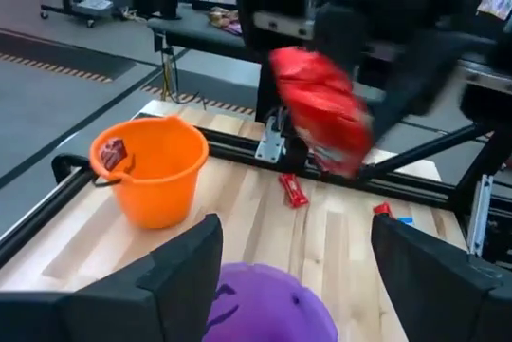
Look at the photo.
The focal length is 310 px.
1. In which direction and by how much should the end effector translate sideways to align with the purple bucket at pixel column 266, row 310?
Close to 1.5 centimeters left.
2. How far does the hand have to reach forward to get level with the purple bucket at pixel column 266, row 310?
It's 18.6 centimeters.
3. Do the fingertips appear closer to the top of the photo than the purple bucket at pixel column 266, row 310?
Yes.
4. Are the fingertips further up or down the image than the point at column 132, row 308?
In the image, the fingertips appear further up.
